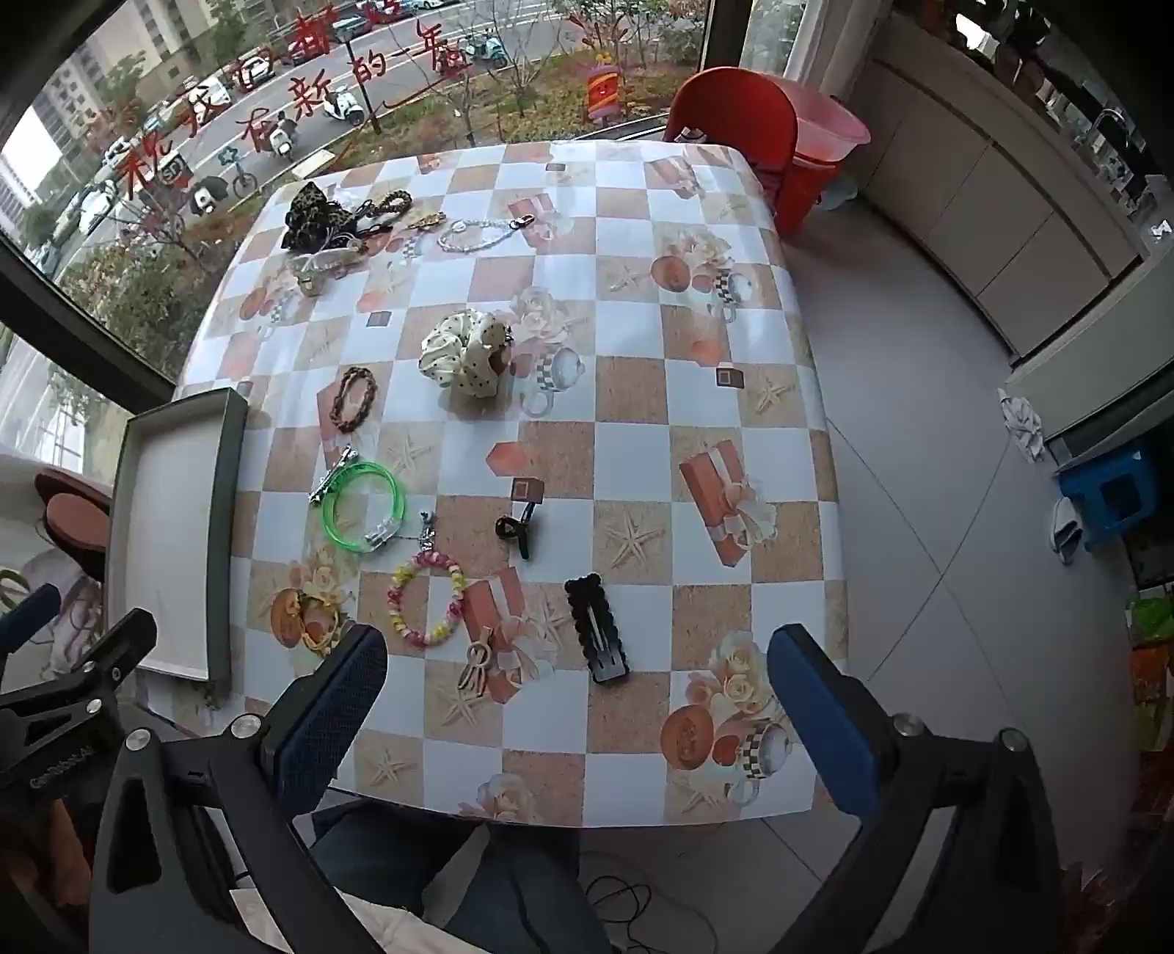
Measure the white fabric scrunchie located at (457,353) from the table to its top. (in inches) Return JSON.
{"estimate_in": 2.1}
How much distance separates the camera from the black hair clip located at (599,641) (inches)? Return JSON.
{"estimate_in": 12.9}
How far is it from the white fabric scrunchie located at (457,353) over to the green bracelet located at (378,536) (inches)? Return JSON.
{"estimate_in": 6.6}
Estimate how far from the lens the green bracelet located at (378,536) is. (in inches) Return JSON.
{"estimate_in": 13.8}
